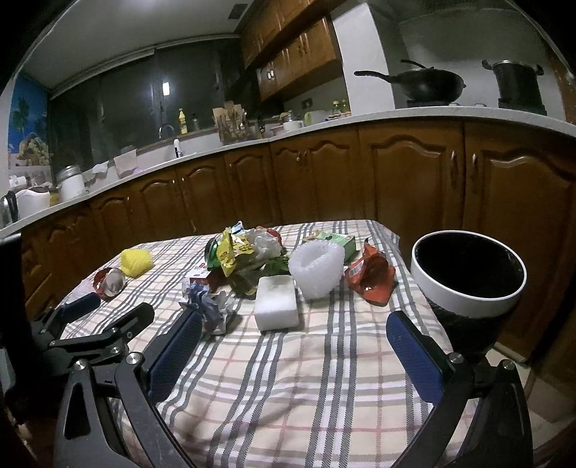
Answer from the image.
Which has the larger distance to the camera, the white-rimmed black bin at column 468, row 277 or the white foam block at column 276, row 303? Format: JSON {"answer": "white-rimmed black bin"}
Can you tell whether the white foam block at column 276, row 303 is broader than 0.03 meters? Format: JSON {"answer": true}
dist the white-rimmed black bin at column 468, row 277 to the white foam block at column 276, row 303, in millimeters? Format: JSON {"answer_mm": 338}
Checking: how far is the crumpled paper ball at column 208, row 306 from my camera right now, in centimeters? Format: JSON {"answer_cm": 24.5}
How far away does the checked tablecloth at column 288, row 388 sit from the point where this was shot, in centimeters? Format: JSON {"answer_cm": 16.6}
